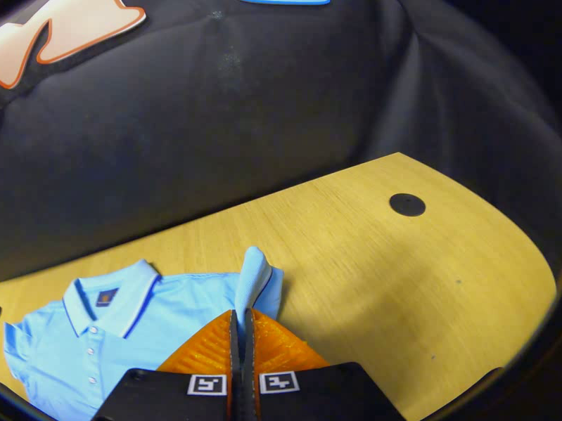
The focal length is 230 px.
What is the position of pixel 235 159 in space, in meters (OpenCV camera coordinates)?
(-0.060, -0.078, 0.295)

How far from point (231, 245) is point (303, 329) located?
0.484 feet

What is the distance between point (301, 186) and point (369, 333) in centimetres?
26.7

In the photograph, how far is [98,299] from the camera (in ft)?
0.632

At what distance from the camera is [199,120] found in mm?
239

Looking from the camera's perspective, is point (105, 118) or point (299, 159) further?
point (299, 159)

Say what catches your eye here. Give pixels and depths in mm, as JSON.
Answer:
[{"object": "light blue polo shirt", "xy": [106, 348], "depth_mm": 138}, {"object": "wooden table", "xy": [387, 285], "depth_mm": 196}]

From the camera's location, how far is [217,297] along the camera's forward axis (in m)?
0.207

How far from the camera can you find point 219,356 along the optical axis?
0.077 metres

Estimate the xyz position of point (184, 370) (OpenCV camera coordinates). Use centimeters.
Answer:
(-3.4, 7.3, 6.2)

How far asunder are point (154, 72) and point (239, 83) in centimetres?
10.5

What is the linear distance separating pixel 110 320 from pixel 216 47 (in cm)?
38.3

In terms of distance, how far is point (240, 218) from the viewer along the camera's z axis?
315 millimetres

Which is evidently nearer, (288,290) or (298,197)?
(288,290)

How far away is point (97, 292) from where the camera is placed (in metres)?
0.202

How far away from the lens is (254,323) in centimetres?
11.4

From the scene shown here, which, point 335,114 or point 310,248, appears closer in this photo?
point 310,248

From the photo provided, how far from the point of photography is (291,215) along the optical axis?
1.005 ft
